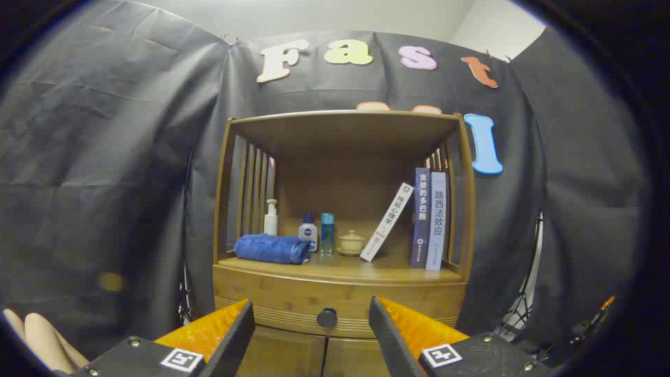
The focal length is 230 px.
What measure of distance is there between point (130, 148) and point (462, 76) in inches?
58.43

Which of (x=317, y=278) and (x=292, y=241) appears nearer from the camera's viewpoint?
(x=317, y=278)

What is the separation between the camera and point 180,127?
738 mm

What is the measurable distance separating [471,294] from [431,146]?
68.1cm

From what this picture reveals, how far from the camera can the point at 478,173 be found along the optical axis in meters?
0.81

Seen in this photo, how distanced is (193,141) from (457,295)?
3.485 feet

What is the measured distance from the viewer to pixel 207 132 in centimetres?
84.4

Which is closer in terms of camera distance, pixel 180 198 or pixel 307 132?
pixel 307 132

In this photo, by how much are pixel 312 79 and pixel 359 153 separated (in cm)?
58.5

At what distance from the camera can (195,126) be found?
2.669ft

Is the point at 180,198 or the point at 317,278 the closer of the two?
the point at 317,278

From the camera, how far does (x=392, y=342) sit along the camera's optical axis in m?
0.09

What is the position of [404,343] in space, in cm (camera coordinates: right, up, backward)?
(3.5, -7.9, -7.7)

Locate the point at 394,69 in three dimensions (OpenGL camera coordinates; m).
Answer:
(0.308, 0.690, -0.962)

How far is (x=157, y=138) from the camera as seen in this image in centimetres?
62.8

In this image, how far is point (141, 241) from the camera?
1.768ft

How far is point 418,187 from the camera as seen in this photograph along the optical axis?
0.53 meters

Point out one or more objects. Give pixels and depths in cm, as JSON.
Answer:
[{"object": "small lidded cup", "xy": [351, 242], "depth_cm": 64.2}, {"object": "white pump bottle", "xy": [270, 219], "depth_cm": 69.1}, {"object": "rolled blue towel", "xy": [271, 248], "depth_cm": 47.7}, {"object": "dark round knob", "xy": [327, 317], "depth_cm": 33.0}]
